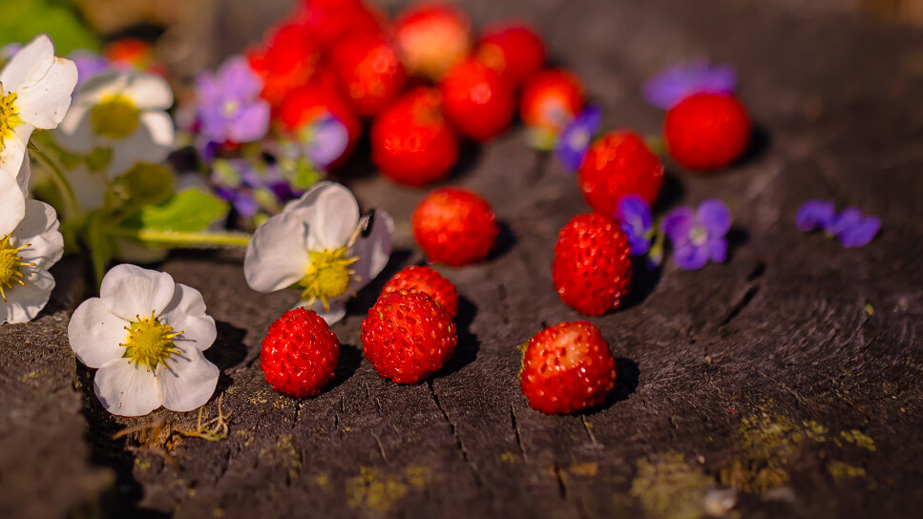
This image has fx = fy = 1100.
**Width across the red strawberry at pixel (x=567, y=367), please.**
1.2 cm

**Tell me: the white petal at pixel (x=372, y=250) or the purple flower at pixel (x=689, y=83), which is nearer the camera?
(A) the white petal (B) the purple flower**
(A) the white petal

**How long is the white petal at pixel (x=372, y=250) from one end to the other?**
1.2 cm

